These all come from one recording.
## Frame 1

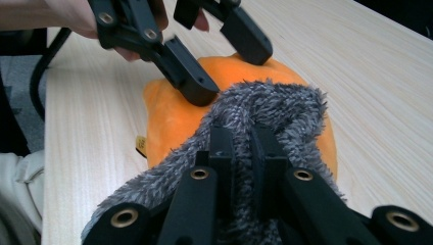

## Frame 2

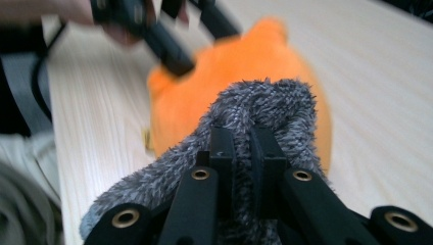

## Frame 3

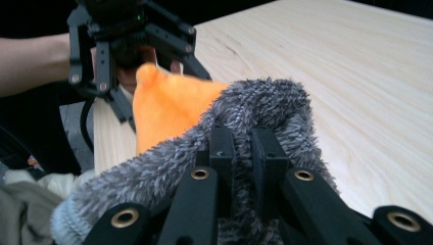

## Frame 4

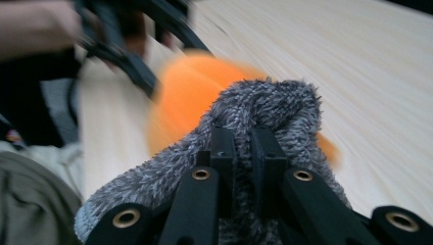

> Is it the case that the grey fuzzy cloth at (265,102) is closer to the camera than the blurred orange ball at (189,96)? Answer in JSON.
{"value": true}
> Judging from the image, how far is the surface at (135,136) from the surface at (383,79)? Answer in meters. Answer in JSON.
{"value_m": 0.325}
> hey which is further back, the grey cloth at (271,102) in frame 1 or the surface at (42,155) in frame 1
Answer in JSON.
{"value": "surface at (42,155) in frame 1"}
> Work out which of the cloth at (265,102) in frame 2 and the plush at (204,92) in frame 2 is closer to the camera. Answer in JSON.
{"value": "cloth"}
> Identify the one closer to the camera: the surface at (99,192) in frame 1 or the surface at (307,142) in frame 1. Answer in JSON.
{"value": "surface at (307,142) in frame 1"}
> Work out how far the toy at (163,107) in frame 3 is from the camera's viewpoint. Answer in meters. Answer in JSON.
{"value_m": 0.141}
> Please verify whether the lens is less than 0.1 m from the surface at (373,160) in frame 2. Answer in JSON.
{"value": false}
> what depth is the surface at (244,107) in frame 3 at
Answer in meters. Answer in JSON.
{"value_m": 0.094}
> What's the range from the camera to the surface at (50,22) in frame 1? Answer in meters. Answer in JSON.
{"value_m": 0.225}
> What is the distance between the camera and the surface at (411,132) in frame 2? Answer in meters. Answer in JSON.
{"value_m": 0.240}
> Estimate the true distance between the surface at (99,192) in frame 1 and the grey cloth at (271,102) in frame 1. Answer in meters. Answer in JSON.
{"value_m": 0.159}
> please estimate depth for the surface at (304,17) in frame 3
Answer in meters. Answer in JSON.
{"value_m": 0.500}
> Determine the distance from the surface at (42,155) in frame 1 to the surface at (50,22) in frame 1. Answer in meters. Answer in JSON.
{"value_m": 0.171}
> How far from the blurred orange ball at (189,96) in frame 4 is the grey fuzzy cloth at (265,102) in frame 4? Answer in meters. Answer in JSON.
{"value_m": 0.051}
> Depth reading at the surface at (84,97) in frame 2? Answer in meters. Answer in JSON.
{"value_m": 0.258}
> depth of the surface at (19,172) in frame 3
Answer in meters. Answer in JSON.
{"value_m": 0.347}
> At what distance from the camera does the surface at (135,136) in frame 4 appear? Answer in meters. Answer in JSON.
{"value_m": 0.257}
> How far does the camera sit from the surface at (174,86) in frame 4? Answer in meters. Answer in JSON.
{"value_m": 0.147}
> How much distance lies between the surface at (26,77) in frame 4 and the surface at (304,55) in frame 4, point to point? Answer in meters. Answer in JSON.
{"value_m": 0.462}
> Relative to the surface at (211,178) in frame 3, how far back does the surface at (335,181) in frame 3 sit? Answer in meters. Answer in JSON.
{"value_m": 0.139}
